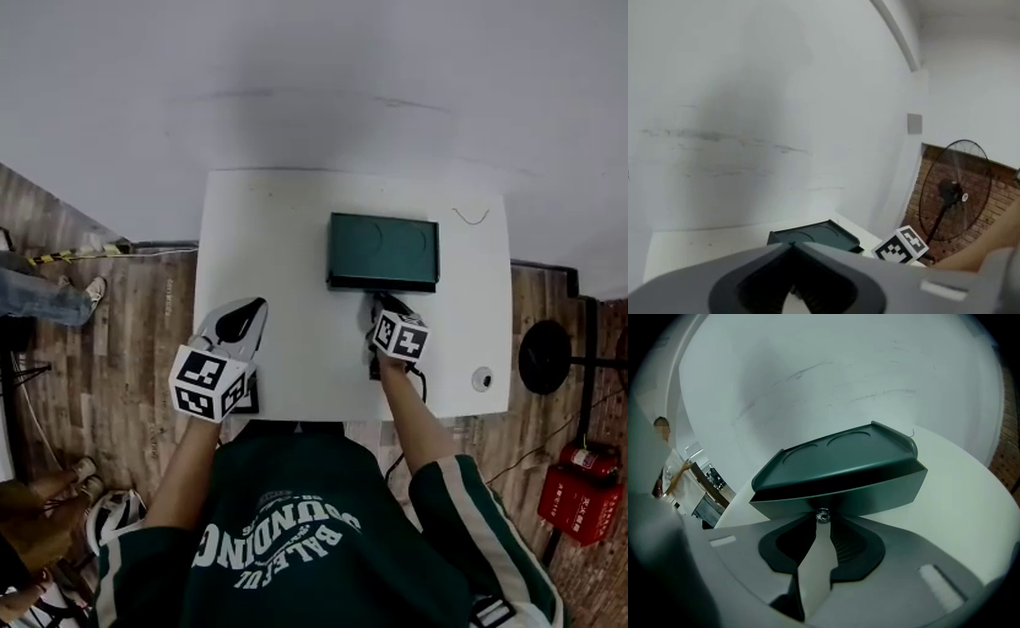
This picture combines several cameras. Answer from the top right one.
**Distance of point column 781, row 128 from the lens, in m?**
I'd estimate 0.46 meters.

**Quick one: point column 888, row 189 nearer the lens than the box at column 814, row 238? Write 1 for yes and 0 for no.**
0

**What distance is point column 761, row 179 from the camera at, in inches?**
It's 17 inches away.

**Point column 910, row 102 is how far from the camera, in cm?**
I'd say 145 centimeters.

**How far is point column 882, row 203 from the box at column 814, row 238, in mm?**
Best guess: 1201 millimeters.

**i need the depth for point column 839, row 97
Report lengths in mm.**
Maybe 630 millimeters.

